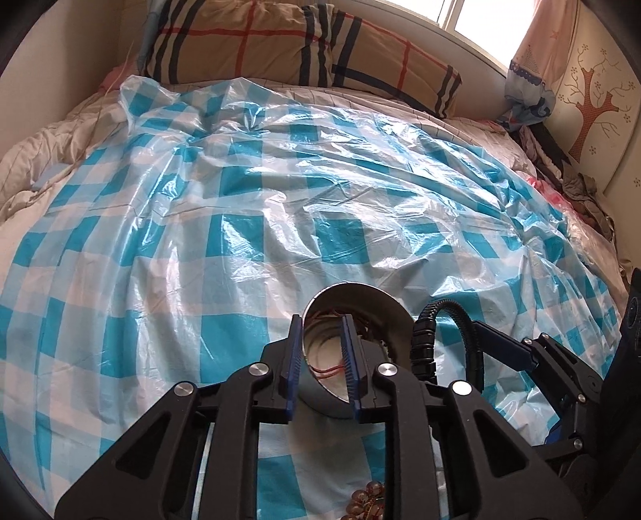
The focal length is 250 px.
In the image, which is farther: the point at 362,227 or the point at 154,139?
the point at 154,139

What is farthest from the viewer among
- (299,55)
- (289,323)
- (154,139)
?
(299,55)

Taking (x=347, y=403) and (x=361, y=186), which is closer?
(x=347, y=403)

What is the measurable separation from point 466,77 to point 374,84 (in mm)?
533

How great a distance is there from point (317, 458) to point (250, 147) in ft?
1.376

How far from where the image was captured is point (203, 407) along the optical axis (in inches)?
2.55

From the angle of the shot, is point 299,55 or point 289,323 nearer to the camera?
point 289,323

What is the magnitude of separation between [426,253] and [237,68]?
2.412 ft

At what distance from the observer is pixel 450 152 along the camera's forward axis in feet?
1.726

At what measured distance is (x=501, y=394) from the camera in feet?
0.596

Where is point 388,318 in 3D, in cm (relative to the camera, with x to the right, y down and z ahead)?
(5.8, 4.8, 19.6)

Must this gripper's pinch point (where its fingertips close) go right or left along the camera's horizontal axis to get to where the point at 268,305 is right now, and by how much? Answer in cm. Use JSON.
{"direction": "left", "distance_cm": 4.2}

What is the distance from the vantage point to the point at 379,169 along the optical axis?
1.303 feet

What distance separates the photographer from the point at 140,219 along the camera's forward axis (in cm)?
22.1

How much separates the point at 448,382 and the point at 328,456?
0.426ft

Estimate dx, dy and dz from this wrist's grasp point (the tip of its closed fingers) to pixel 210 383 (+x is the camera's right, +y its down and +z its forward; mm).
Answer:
(-75, 51, 14)

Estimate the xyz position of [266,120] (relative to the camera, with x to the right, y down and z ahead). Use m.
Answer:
(-0.114, -0.307, 0.471)

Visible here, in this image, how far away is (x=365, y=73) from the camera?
2.163 ft

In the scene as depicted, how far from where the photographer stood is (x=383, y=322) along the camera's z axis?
0.649 ft

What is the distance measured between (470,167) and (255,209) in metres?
0.552

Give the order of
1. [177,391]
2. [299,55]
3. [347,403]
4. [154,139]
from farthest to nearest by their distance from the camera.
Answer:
[299,55] → [154,139] → [347,403] → [177,391]

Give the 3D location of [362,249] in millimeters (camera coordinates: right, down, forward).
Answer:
(47, -12, 263)

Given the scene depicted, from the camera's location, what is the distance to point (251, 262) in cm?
22.0

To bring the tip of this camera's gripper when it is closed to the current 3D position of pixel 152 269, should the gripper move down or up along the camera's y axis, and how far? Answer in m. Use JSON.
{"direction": "up", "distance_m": 0.027}

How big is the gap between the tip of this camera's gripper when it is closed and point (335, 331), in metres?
0.075

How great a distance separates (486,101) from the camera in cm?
83.1

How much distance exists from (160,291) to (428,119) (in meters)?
0.837
